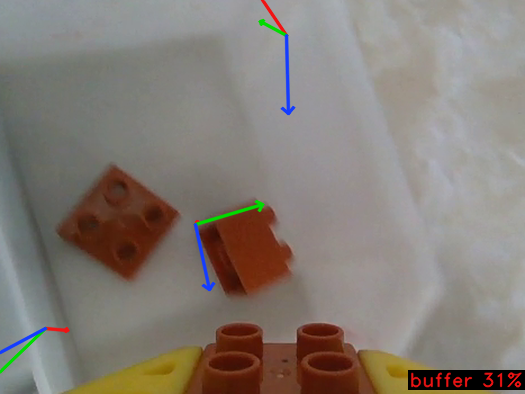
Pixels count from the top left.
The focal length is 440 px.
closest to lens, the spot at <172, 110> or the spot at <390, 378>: the spot at <390, 378>
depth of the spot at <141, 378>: 7.6 cm
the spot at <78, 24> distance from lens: 17.3 cm
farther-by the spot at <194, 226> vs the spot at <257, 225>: 2.5 cm
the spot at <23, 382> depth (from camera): 9.4 cm
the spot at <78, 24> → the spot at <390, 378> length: 16.7 cm
